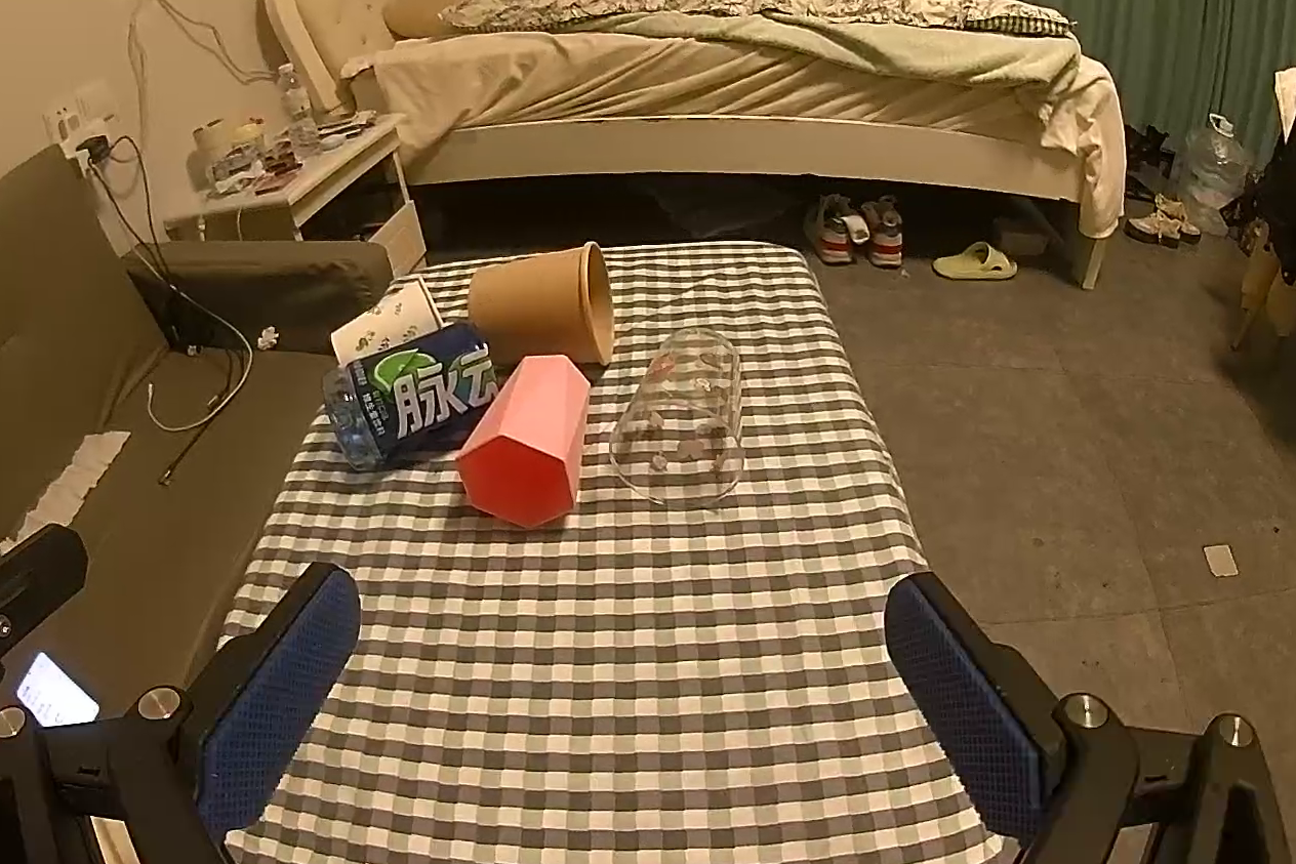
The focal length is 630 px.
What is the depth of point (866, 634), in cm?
27.9
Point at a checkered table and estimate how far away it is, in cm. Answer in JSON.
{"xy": [605, 727], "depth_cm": 25.8}
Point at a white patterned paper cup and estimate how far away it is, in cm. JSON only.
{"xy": [386, 323], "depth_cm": 42.2}
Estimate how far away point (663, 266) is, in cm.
55.7
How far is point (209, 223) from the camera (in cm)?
102.8
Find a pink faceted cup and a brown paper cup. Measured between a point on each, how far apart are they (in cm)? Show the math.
Pink faceted cup: at (530, 443), depth ≈ 31.8 cm
Brown paper cup: at (545, 313), depth ≈ 40.9 cm
Difference across the image ≈ 7.7 cm
Depth difference = 40.9 - 31.8 = 9.1 cm
Distance = √(difference across the image² + depth difference²) = √(7.7² + 9.1²) = 11.9 cm
